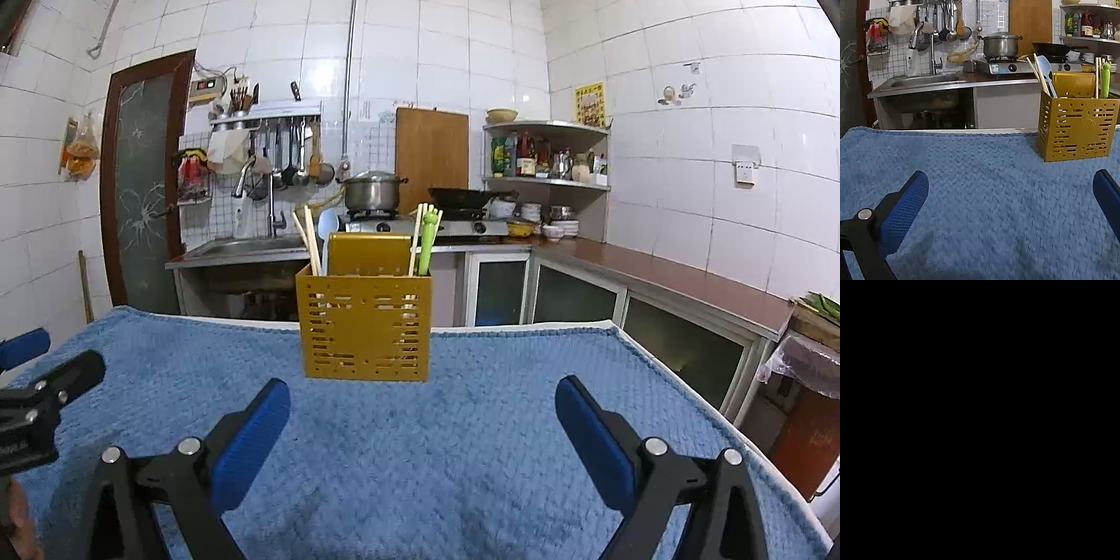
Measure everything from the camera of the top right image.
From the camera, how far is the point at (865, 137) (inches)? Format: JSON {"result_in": 19.1}
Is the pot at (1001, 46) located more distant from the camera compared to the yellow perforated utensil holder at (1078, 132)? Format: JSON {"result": true}
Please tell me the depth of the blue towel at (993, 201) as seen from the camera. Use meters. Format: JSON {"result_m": 0.293}
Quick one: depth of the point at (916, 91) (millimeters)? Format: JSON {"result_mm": 1025}
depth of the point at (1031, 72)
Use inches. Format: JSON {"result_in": 47.0}
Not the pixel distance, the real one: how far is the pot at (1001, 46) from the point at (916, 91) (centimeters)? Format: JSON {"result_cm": 62.5}
